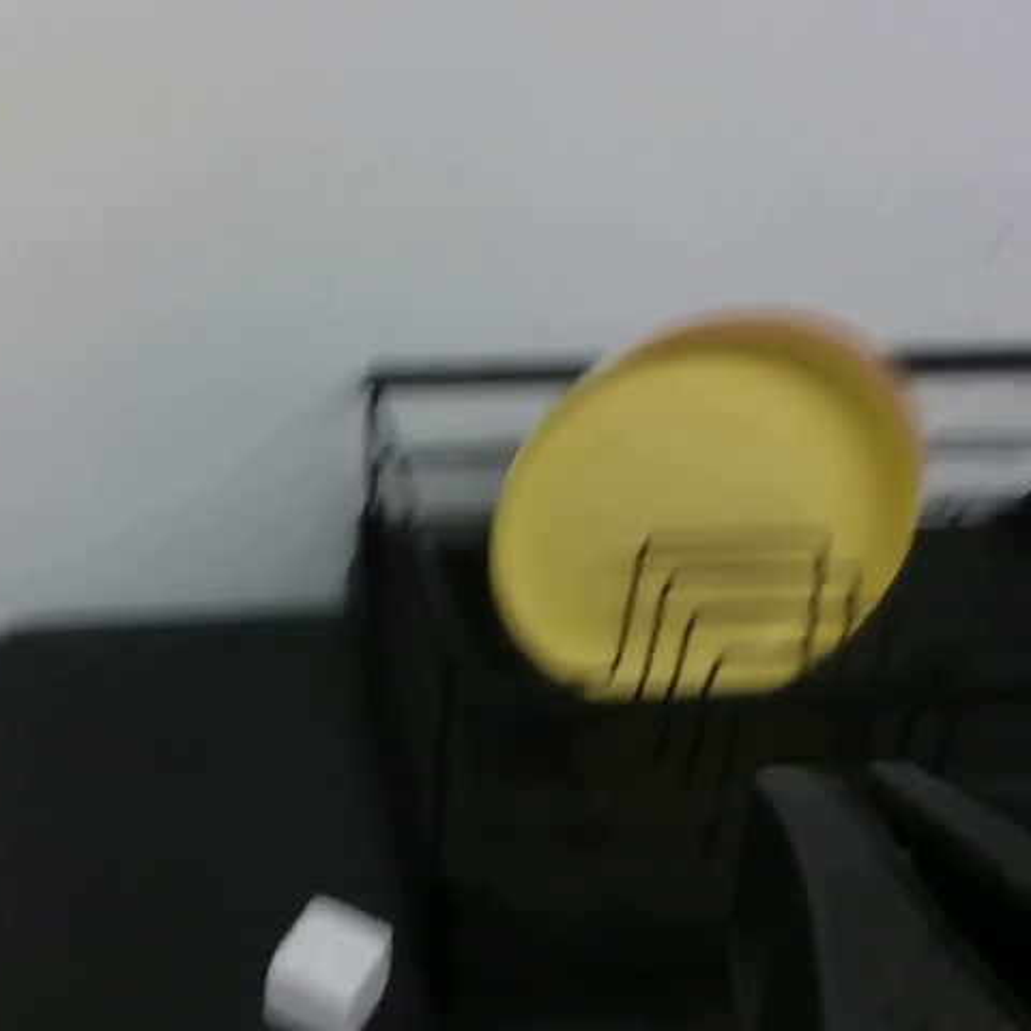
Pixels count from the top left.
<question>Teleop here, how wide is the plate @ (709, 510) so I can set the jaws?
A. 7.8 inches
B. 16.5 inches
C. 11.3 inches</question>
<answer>A</answer>
